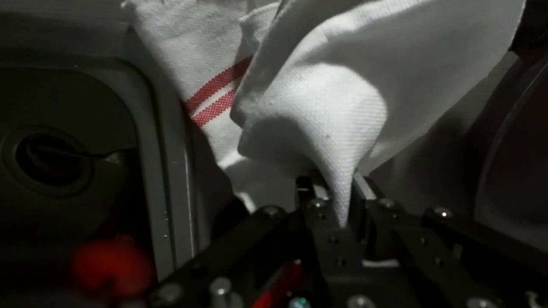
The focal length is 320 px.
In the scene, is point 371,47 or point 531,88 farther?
point 531,88

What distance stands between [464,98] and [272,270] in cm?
22.3

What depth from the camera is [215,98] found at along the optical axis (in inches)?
7.94

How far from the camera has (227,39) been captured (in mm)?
196

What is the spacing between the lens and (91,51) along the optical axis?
20.9 cm

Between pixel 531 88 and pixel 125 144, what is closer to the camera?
pixel 531 88

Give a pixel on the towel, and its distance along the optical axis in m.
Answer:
(338, 106), 0.137 m

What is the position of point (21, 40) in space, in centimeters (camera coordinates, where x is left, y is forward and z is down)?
(16.1, 20.2, -7.2)

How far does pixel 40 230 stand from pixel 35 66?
1.263ft

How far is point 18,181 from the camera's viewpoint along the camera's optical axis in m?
0.455

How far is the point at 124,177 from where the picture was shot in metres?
0.464

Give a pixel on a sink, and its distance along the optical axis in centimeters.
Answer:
[147, 111], 23.1 centimeters

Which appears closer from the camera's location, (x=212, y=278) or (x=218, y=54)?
(x=212, y=278)

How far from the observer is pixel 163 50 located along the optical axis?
0.192 meters

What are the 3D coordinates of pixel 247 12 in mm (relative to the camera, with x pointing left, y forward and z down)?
(16, 197, -88)

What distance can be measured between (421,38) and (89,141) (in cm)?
43.3

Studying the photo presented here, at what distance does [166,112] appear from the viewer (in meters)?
0.231

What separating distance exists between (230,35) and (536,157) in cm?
29.9

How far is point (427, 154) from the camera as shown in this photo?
0.278 m
